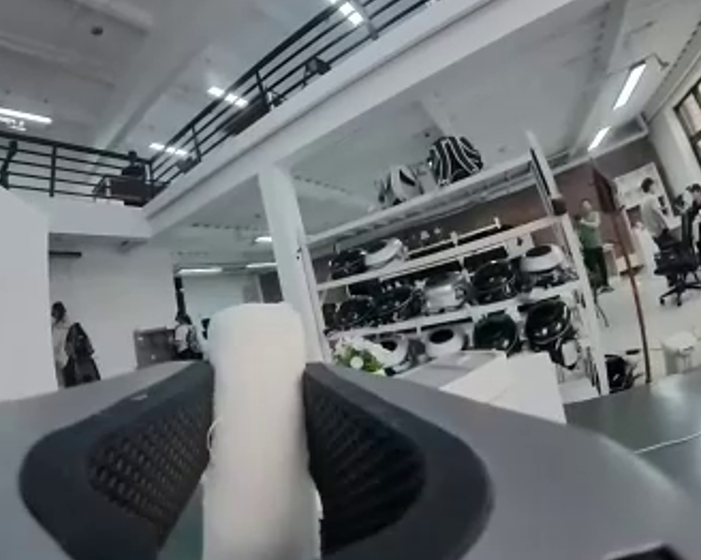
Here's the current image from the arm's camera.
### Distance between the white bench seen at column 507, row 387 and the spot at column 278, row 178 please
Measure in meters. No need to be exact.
2.6 meters

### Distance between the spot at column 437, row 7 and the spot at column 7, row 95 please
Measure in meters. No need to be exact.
8.1 meters

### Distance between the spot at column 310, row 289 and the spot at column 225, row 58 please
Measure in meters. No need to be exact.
5.6 meters

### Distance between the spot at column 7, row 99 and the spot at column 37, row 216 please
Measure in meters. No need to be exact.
5.9 meters

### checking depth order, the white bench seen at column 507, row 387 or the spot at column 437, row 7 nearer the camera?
the white bench seen at column 507, row 387

